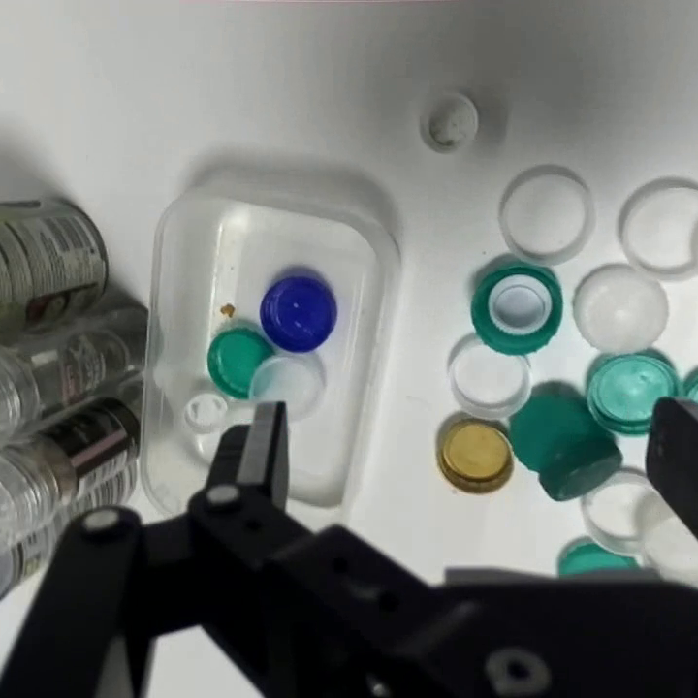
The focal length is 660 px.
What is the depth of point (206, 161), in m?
0.351
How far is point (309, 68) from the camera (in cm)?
32.1
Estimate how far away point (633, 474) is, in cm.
32.1
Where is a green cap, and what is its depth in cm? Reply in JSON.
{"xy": [238, 361], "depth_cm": 36.5}
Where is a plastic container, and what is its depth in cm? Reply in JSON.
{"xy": [168, 261], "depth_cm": 37.5}
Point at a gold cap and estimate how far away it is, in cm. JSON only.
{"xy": [476, 454], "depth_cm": 34.3}
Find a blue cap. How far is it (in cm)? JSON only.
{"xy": [299, 311], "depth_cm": 34.8}
